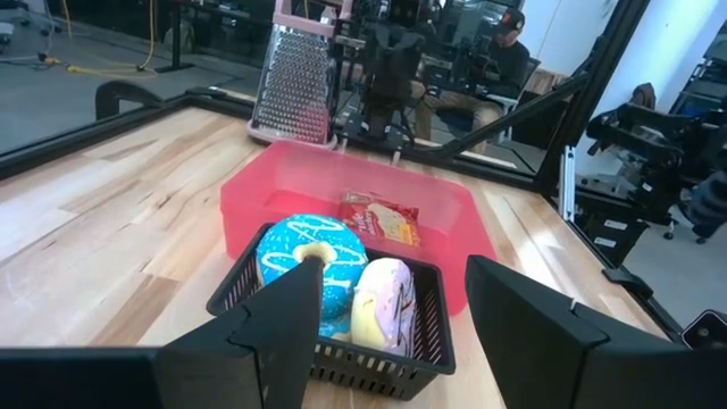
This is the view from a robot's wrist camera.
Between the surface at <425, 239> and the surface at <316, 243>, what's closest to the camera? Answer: The surface at <316, 243>
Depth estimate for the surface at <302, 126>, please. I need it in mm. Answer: ~624mm
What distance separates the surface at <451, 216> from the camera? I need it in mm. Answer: ~504mm
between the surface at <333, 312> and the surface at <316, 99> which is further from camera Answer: The surface at <316, 99>
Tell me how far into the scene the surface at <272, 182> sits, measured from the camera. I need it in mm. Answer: ~474mm
